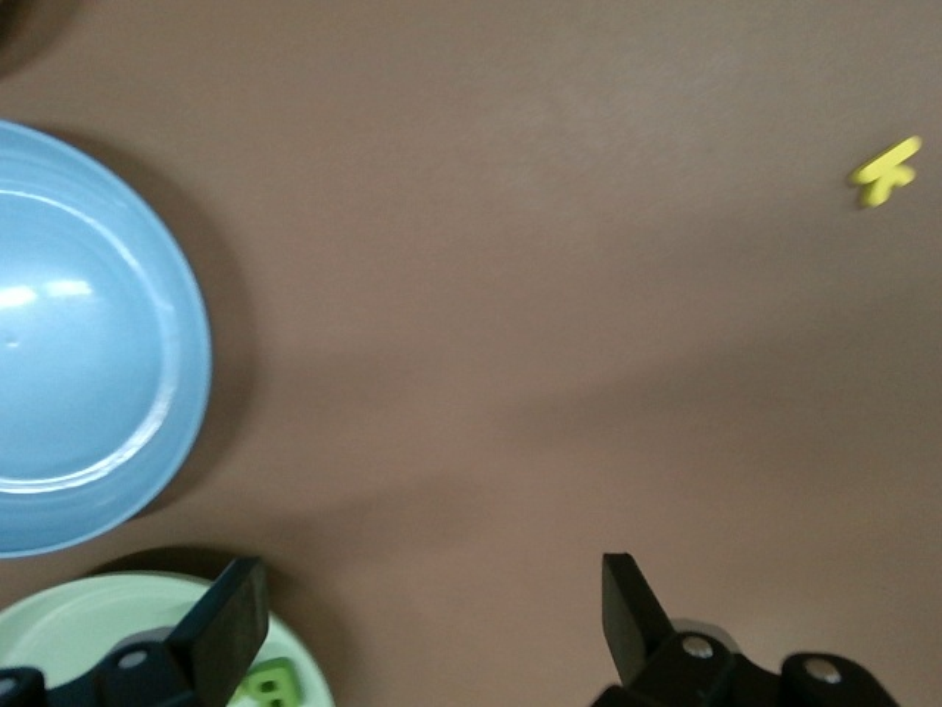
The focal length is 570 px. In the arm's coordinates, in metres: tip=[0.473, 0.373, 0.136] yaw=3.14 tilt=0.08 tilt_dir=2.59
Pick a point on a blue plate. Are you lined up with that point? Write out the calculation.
Blue plate: at (106, 361)
Spot straight below the gripper: (432, 426)
Offset right in the picture ≈ -0.159 m
Offset up in the picture ≈ 0.041 m
Picture right, in the arm's axes = (cos(yaw), sin(yaw)) = (cos(3.14), sin(3.14)) = (-1.000, 0.002)
Picture up, in the arm's axes = (-sin(yaw), cos(yaw)) = (-0.002, -1.000)
Move = offset right · picture right + offset up · picture up = -0.159 · (-1.000, 0.002) + 0.041 · (-0.002, -1.000) = (0.159, -0.041) m
Target = tip + move = (0.473, 0.373) + (0.159, -0.041) = (0.632, 0.332) m
Length of the move = √(0.159² + (-0.041)²) = 0.164 m
Lined up (within 0.02 m)? 0.164 ≥ 0.02, so no
